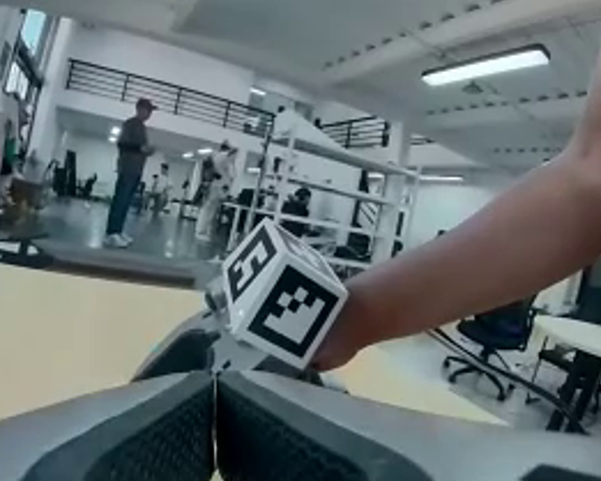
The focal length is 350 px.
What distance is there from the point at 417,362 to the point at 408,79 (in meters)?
2.98

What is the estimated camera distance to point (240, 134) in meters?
5.16

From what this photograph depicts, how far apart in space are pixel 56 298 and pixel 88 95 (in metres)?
4.71

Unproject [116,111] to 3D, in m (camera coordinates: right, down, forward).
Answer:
(-2.602, -1.875, 4.327)

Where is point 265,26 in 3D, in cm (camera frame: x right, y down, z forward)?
(-26.2, -216.3, 316.1)

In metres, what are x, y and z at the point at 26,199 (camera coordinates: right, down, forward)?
(-3.286, -0.456, 3.359)

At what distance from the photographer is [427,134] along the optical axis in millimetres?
4822

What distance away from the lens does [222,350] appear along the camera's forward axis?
257 millimetres

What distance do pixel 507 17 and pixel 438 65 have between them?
45.97 inches

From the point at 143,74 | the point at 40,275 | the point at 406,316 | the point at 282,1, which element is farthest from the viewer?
the point at 143,74

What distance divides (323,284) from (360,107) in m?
4.52

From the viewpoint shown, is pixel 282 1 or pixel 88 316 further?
pixel 282 1

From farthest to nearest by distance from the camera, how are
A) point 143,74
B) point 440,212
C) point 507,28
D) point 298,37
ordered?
point 440,212 > point 143,74 > point 298,37 > point 507,28

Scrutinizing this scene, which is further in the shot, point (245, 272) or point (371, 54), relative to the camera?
point (371, 54)

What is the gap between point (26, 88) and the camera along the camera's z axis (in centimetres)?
360.9

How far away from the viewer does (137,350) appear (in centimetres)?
60.5

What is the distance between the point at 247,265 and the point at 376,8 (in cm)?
317.0

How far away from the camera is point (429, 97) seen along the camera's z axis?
167.33 inches

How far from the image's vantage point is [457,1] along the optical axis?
2350 mm

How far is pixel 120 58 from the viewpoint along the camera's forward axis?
13.785 ft

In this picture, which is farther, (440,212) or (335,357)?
(440,212)

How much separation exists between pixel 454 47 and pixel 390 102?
62.12 inches

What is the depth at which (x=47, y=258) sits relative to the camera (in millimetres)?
1814
